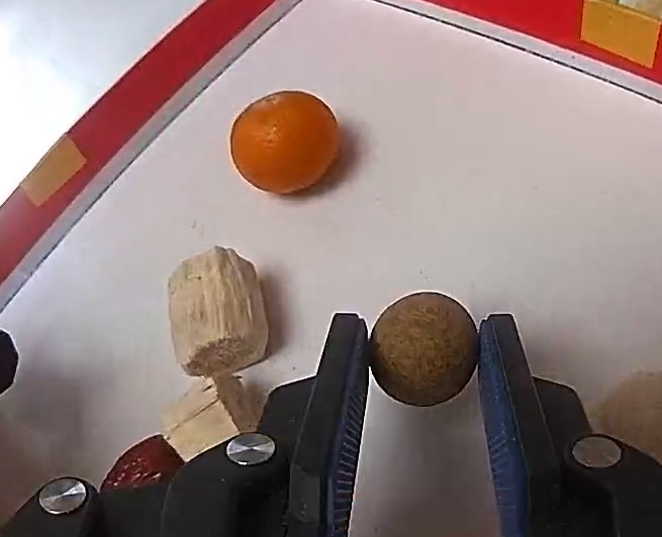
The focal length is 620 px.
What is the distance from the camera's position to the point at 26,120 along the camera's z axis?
1.819 metres

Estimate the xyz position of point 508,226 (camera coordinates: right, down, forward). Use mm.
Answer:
(46, -11, 158)

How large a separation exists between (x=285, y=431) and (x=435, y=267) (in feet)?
0.263

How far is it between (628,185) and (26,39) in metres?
2.564

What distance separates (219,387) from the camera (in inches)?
5.40

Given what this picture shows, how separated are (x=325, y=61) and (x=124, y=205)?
0.285 ft

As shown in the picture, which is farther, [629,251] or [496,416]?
[629,251]

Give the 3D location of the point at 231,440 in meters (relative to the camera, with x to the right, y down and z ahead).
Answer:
(-0.015, 0.025, 0.086)

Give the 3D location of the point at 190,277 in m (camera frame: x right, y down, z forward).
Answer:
(-0.035, 0.003, 0.152)

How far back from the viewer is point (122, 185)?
21.3 cm

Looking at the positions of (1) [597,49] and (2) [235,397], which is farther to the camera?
(1) [597,49]

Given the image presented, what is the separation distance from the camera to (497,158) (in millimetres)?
169

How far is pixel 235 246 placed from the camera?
0.183m

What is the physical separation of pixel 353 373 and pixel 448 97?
0.371ft

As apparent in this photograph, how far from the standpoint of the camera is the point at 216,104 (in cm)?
21.7

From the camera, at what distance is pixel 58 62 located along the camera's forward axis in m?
1.940

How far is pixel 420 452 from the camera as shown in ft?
0.453

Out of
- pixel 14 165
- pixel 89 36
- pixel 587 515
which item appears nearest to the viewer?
pixel 587 515

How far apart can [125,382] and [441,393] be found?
97 millimetres

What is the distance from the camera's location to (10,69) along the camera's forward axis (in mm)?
2085

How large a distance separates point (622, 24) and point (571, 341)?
9.0cm

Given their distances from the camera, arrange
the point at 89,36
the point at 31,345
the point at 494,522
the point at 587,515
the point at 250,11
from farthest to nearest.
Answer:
1. the point at 89,36
2. the point at 250,11
3. the point at 31,345
4. the point at 494,522
5. the point at 587,515

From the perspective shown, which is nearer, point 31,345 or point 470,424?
point 470,424
